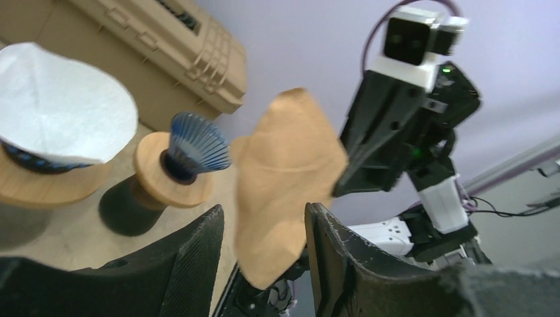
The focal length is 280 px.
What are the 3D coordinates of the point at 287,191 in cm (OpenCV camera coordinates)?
(0.2, 2.0, 18.0)

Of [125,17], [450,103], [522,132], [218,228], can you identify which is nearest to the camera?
[218,228]

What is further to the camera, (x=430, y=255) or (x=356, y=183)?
(x=430, y=255)

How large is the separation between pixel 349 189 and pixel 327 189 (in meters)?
0.03

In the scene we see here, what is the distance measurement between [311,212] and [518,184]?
821 millimetres

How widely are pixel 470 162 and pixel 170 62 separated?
29.45 inches

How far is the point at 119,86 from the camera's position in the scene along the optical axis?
0.873ft

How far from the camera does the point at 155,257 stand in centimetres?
7.7

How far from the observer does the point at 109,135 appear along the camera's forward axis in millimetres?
246

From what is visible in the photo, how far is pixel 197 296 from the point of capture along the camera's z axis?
0.307 ft

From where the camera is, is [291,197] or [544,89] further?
[544,89]

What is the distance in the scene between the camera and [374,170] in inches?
9.83

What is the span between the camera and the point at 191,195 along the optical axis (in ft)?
1.27

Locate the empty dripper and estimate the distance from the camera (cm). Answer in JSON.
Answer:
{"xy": [195, 148], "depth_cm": 41.3}

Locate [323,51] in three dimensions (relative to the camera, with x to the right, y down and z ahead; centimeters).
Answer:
(9.5, -26.4, 68.1)

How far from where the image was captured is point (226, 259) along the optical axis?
1.853 ft

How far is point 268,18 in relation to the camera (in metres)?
0.67

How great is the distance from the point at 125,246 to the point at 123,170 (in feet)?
0.46
